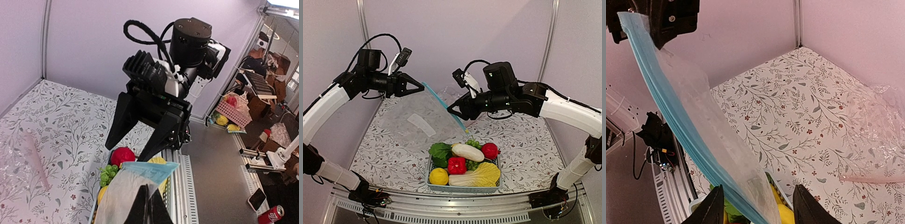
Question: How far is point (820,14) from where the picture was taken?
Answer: around 564 mm

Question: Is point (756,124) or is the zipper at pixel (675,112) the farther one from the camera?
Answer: point (756,124)

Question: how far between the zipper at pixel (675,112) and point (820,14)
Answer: around 720 mm

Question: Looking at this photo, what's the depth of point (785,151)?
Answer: around 434 mm

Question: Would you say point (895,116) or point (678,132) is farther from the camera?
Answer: point (895,116)

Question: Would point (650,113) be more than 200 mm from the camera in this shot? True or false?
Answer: true

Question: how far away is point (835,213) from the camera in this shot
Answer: around 302 mm

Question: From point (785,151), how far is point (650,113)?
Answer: around 417 mm

